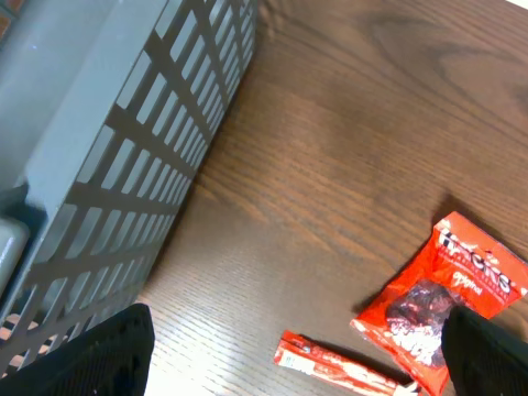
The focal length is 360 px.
If a grasp were aimed at the exact centre of this view, on which side of the gripper would the red snack bag @ (464, 271) be, left or right?
[A] left
[B] right
B
Which side edge, right or left, would the grey plastic basket @ (96, 109) leave the frame through if it took the longest horizontal path out?
[A] left
[B] right
B
Pushing the red snack bag @ (464, 271) rightward: does that bring it nearer the image centre?
[A] no
[B] yes
A
